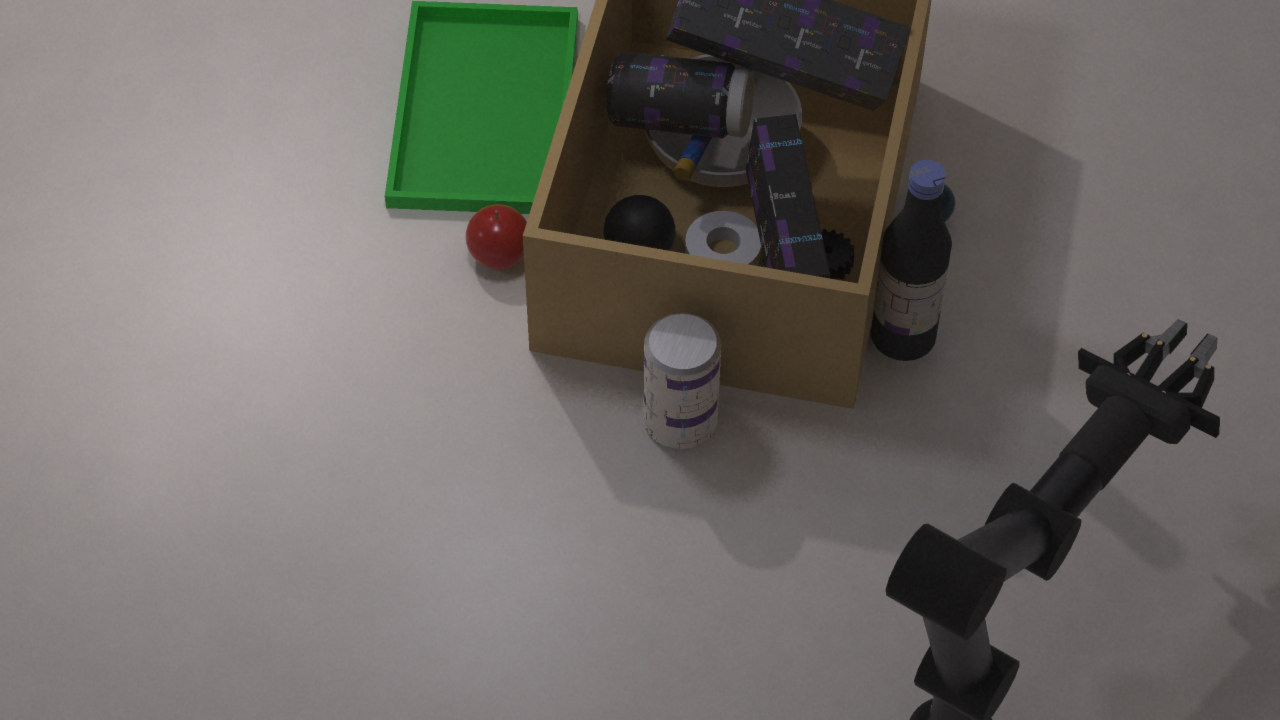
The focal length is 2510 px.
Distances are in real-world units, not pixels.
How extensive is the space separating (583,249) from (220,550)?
1.336 feet

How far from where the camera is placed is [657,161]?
241.4 centimetres

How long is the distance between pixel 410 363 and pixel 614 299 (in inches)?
8.34

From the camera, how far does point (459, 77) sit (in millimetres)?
2475

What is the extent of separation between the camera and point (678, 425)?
2.19m

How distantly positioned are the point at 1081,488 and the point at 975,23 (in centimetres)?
67.5

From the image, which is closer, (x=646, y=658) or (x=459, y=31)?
(x=646, y=658)

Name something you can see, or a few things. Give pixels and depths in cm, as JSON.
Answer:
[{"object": "can", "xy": [681, 380], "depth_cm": 213.4}]

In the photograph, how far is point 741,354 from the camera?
2.22m

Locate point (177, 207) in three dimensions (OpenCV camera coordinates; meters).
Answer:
(-0.440, -0.145, 2.383)

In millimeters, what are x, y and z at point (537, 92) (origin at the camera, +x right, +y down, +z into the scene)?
(-101, -263, 2464)

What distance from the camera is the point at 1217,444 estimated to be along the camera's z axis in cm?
223.1

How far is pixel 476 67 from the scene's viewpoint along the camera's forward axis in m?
2.48

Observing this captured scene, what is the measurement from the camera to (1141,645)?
211.3cm

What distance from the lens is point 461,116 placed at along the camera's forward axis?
244.6cm

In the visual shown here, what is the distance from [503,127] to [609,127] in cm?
10.3

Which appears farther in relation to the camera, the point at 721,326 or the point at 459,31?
the point at 459,31

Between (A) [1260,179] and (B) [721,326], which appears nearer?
(B) [721,326]
